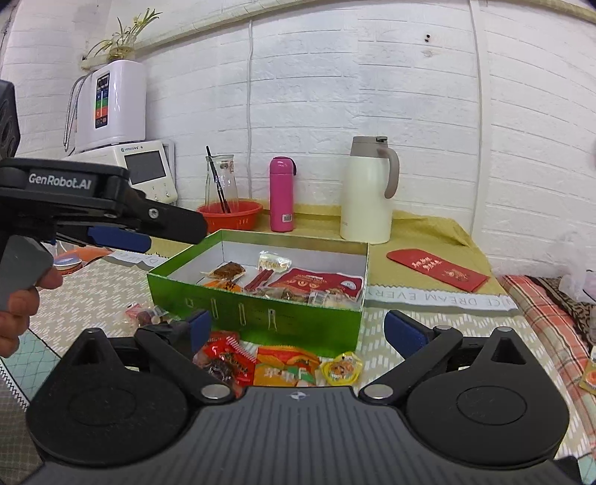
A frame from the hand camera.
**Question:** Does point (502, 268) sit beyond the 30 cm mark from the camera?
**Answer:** yes

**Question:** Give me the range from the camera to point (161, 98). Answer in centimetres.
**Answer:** around 81 cm

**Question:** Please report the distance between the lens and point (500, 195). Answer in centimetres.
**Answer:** around 62 cm

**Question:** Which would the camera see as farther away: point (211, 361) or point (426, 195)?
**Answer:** point (426, 195)

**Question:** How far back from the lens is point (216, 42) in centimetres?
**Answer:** around 70 cm

